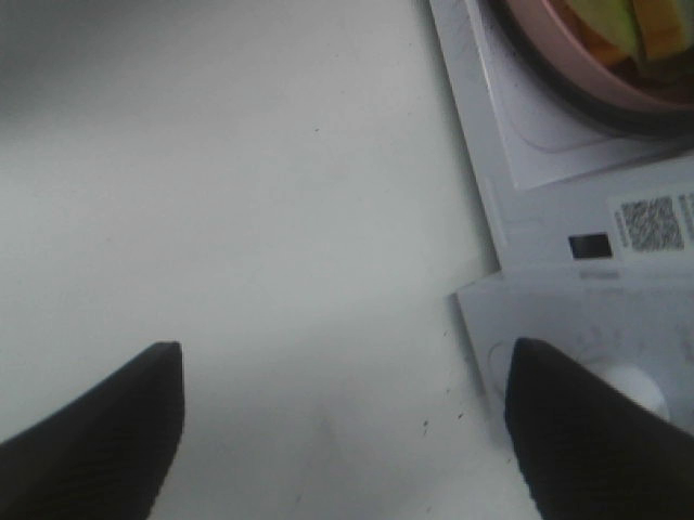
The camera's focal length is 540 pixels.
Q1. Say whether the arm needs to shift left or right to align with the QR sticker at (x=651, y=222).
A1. Right.

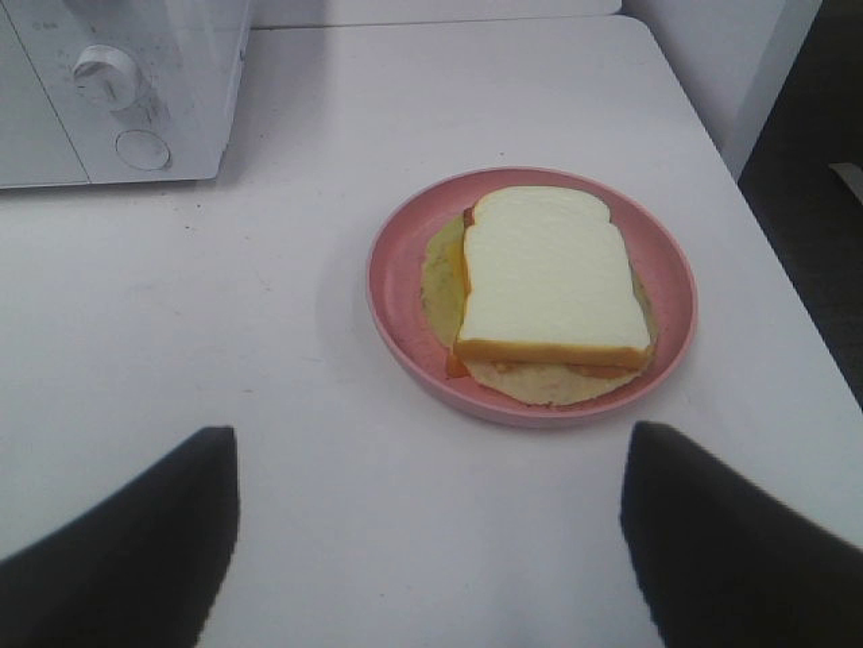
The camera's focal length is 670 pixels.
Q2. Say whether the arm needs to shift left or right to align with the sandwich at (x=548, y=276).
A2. Right.

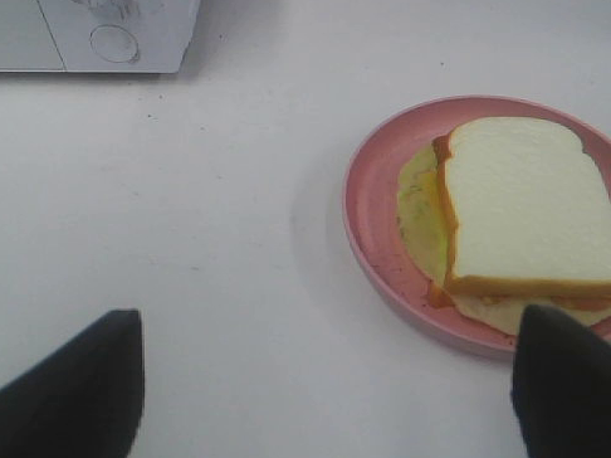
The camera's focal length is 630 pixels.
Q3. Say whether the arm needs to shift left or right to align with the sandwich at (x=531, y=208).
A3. Right.

